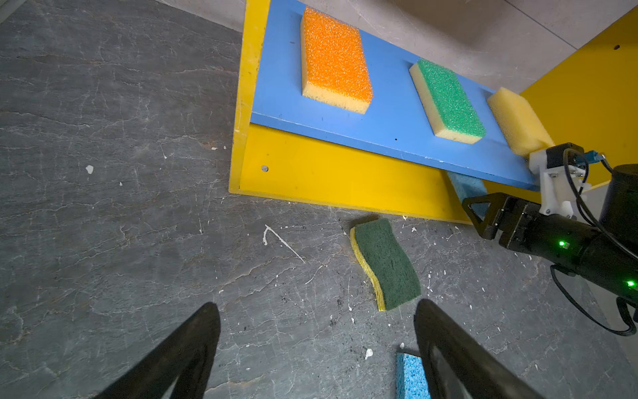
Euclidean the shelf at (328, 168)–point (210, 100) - 20.8 cm
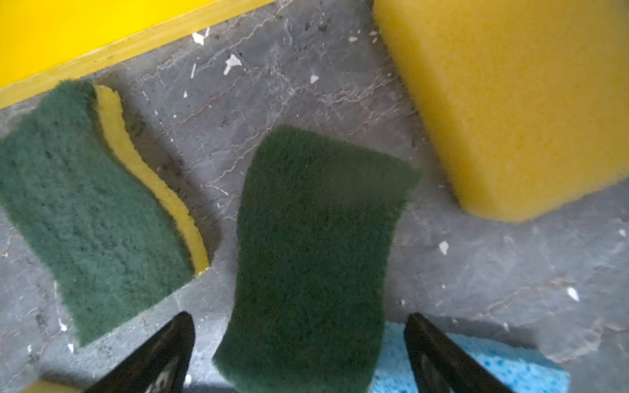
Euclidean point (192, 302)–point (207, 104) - 10.2 cm
